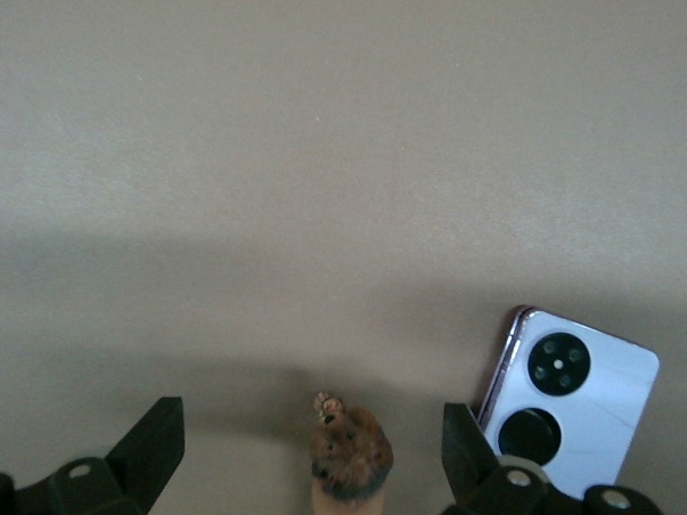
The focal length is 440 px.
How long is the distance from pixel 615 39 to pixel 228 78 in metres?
0.197

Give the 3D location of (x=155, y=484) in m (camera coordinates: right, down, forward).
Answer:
(-0.055, 0.067, 0.128)

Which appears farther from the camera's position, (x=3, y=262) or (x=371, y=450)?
(x=3, y=262)

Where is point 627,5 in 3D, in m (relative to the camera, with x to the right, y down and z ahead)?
(0.144, -0.128, 0.224)

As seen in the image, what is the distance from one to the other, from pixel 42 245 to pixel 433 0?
0.229m

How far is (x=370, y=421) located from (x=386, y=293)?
72 millimetres

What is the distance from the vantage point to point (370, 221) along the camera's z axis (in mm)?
222

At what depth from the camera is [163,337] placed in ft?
0.719

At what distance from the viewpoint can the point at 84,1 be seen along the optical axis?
21.4cm

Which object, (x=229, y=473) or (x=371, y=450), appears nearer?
(x=371, y=450)

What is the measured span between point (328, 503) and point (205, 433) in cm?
8.1

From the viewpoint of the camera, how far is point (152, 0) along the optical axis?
216 mm

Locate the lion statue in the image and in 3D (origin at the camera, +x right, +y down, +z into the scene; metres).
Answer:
(350, 462), at (0.002, 0.072, 0.155)

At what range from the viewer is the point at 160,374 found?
21.9 cm

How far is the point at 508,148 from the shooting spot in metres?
0.224

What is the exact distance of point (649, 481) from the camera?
0.755 feet

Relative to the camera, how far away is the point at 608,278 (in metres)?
0.227
